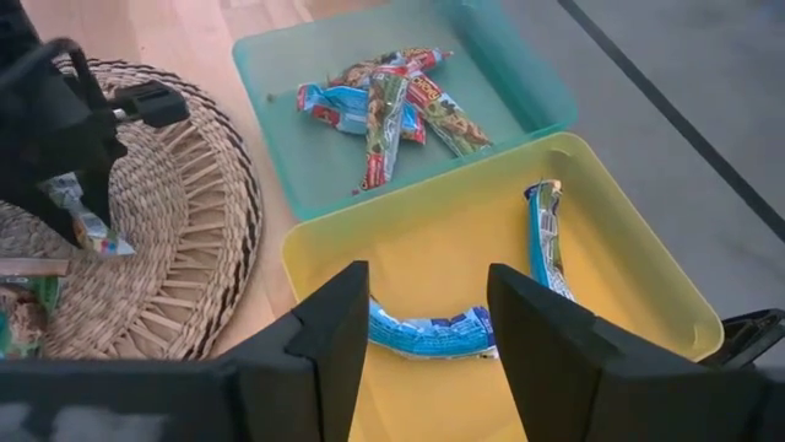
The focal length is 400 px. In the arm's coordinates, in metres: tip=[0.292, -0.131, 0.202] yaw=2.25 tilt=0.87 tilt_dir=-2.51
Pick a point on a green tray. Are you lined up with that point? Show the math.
Green tray: at (491, 49)
Going straight down, the gripper lands at: (390, 382)
Gap right in the picture ≈ 0.102 m
Gap up in the picture ≈ 0.317 m
Picture right, in the arm's axes = (cos(yaw), sin(yaw)) = (cos(2.25), sin(2.25)) = (-0.628, 0.778)
Picture up, in the arm's axes = (-sin(yaw), cos(yaw)) = (-0.778, -0.628)
Move = gap right · picture right + gap up · picture up = 0.102 · (-0.628, 0.778) + 0.317 · (-0.778, -0.628) = (-0.311, -0.120) m
New position = tip + move = (0.292, -0.131) + (-0.311, -0.120) = (-0.019, -0.251) m
Distance to move = √((-0.311)² + (-0.120)²) = 0.333 m
Lined up (within 0.02 m)? 0.333 ≥ 0.02, so no
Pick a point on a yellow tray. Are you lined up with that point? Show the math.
Yellow tray: at (613, 257)
Going straight down, the gripper lands at: (390, 382)
Gap right in the picture ≈ 0.183 m
Gap up in the picture ≈ 0.094 m
Picture right, in the arm's axes = (cos(yaw), sin(yaw)) = (cos(2.25), sin(2.25)) = (-0.628, 0.778)
Picture up, in the arm's axes = (-sin(yaw), cos(yaw)) = (-0.778, -0.628)
Move = gap right · picture right + gap up · picture up = 0.183 · (-0.628, 0.778) + 0.094 · (-0.778, -0.628) = (-0.188, 0.083) m
New position = tip + move = (0.292, -0.131) + (-0.188, 0.083) = (0.104, -0.048) m
Distance to move = √((-0.188)² + 0.083²) = 0.206 m
Lined up (within 0.02 m)? 0.206 ≥ 0.02, so no
